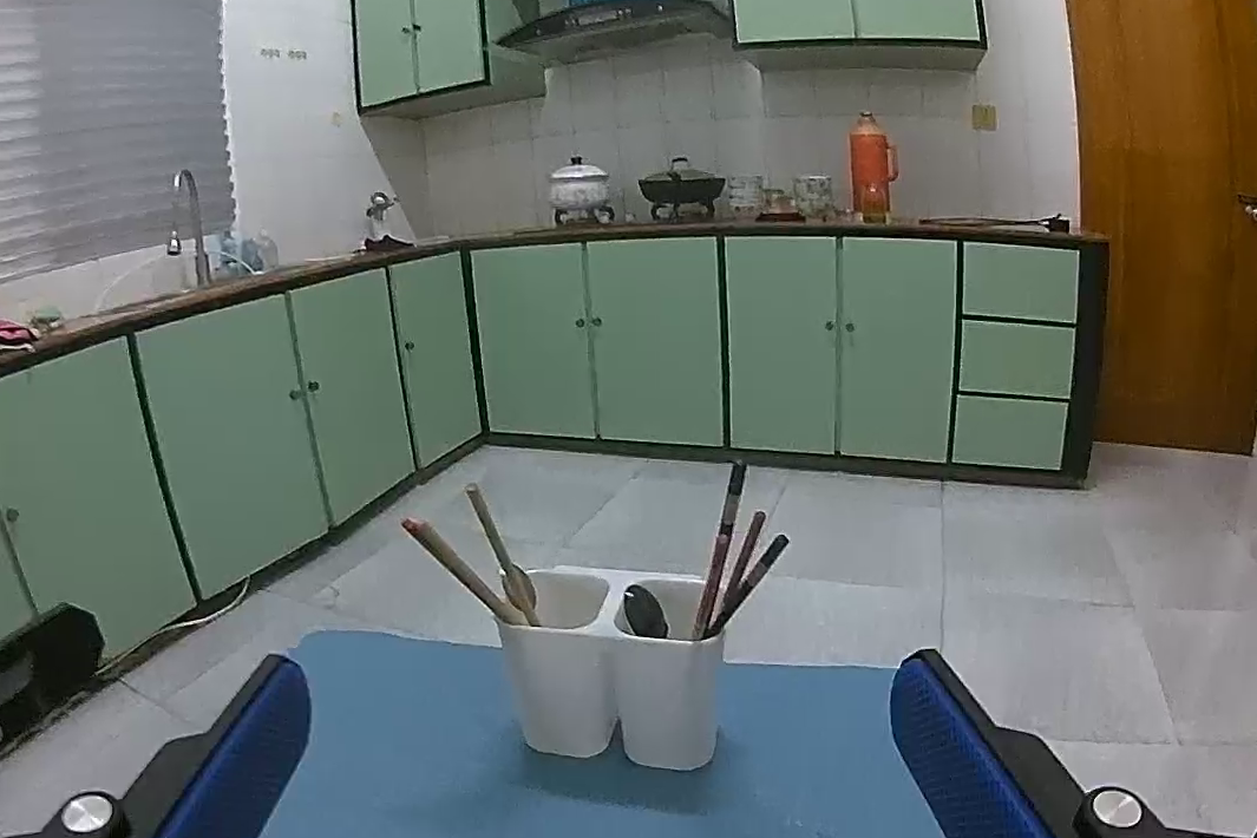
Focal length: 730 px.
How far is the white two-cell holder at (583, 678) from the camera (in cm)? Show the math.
Actual span ≈ 14.1 cm
Edges: (504, 658), (717, 676)
Span in the image = √((717 - 504)² + (676 - 658)²) = 214 px
Depth = focal length × actual span / span in the image = 730 × 14.1 / 214 = 48.1 cm
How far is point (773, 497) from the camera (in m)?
2.105
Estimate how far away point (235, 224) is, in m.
2.147
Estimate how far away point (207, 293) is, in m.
1.605
